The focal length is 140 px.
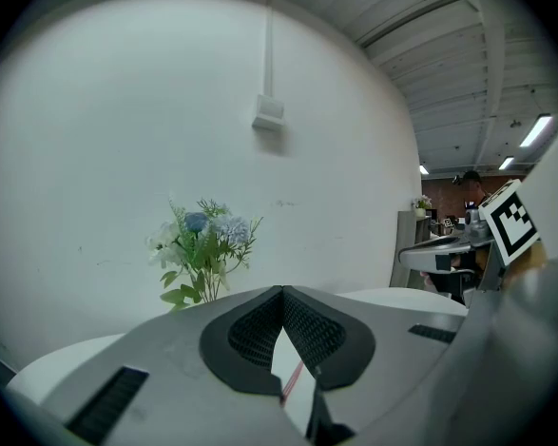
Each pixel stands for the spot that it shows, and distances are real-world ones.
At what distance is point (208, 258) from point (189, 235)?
0.148ft

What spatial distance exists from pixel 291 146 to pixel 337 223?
1.088ft

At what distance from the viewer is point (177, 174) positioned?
27.8 centimetres

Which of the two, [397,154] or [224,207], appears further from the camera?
[397,154]

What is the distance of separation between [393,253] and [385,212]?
35.6 centimetres

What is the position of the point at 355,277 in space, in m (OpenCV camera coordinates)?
(0.369, 0.266, 0.634)

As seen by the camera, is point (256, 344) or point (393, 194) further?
point (393, 194)

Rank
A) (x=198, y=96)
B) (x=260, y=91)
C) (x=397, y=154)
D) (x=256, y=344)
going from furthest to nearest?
1. (x=397, y=154)
2. (x=260, y=91)
3. (x=198, y=96)
4. (x=256, y=344)

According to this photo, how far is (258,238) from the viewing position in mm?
388

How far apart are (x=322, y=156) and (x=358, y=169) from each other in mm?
236

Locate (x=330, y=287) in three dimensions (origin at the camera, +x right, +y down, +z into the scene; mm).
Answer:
(210, 266, 546)

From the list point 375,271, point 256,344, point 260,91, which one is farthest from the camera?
point 375,271

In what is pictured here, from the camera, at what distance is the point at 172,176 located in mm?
273

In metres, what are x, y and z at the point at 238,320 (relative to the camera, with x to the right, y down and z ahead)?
(-0.021, 0.050, 0.064)

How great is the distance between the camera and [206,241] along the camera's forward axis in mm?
192

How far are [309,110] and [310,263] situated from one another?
0.551m

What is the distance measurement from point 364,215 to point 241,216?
0.570m

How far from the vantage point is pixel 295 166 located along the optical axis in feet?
1.393

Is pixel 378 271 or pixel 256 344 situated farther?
pixel 378 271

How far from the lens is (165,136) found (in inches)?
9.88

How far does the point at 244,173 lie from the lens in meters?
0.354

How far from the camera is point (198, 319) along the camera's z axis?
6.2 centimetres

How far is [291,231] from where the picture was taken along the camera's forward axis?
0.437m
